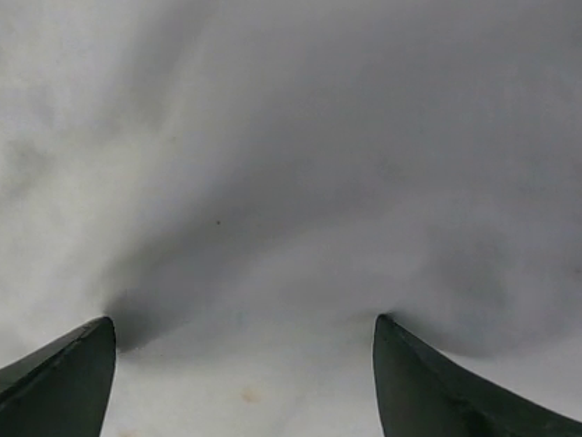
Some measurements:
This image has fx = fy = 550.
how far is the cloth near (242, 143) away from the gripper tips
(in inches) Round it. Write numbers in words.
Answer: two inches
